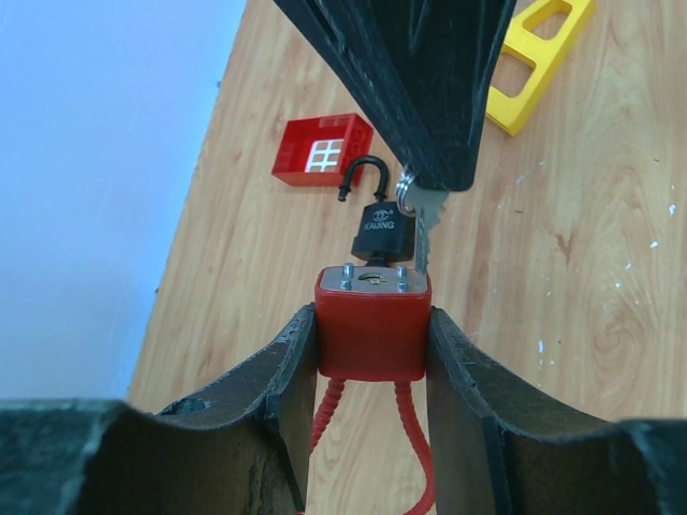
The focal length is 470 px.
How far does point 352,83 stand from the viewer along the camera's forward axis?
115 mm

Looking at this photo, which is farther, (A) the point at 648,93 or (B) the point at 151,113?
(B) the point at 151,113

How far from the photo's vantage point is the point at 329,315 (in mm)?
132

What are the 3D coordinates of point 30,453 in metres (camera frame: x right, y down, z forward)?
(-0.022, 0.014, 0.034)

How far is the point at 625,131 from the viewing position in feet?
1.056

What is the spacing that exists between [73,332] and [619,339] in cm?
57.8

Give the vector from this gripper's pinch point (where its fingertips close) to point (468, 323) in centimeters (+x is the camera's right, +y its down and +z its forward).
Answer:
(8.7, 3.2, 20.5)

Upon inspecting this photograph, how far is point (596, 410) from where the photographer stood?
283 millimetres

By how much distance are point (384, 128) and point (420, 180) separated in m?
0.016

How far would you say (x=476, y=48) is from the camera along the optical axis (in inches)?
4.50

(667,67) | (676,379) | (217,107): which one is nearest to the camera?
(676,379)

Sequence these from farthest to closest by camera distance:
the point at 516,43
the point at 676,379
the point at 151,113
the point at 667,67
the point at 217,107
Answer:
1. the point at 217,107
2. the point at 151,113
3. the point at 516,43
4. the point at 667,67
5. the point at 676,379

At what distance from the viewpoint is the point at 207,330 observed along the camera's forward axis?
0.542 meters

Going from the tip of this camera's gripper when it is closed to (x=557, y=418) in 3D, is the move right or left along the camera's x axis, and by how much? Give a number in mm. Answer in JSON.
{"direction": "right", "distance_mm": 21}

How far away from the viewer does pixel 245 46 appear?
67.8 cm

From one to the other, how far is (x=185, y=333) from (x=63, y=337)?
0.140 meters

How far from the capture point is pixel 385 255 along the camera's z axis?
0.395 meters

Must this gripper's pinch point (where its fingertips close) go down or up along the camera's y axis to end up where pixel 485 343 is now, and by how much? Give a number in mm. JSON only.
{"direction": "down", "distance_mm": 46}

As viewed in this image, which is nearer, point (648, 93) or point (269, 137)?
point (648, 93)

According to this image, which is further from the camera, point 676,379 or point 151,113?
point 151,113

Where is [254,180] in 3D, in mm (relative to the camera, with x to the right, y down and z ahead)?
(-106, -92, 571)

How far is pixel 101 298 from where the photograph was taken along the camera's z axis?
0.597 m

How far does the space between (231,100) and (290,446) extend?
644 millimetres

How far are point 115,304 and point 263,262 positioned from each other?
0.227 m

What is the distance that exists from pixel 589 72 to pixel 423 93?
31.8 cm

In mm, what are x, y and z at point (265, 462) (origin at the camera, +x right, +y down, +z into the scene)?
(-11, 30, 68)

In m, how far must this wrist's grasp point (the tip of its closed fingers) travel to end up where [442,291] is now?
0.237
